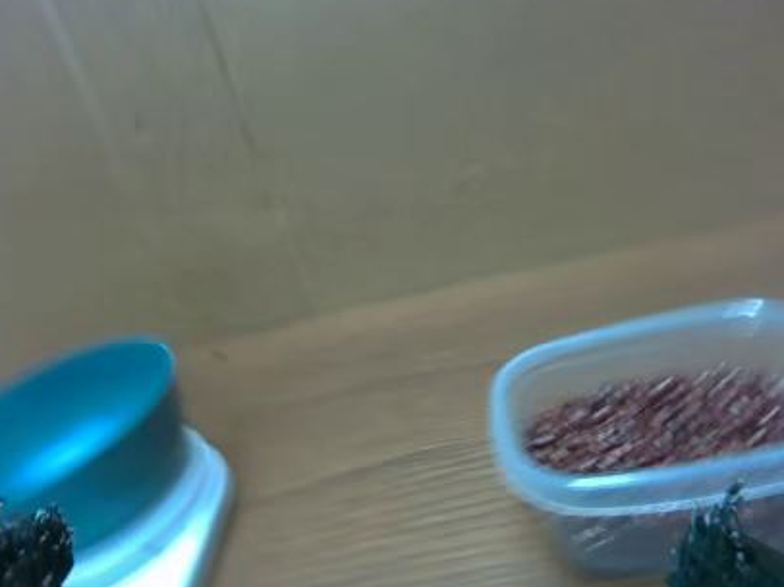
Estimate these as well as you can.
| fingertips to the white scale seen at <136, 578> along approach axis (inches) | 7.1 |
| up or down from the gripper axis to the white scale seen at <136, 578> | down |
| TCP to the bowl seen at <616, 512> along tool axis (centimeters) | 11.7 |
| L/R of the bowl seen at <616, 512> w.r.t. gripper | right |
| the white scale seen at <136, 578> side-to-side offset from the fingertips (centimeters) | left 13.4 |
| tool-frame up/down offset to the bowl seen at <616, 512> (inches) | down 3.8 |
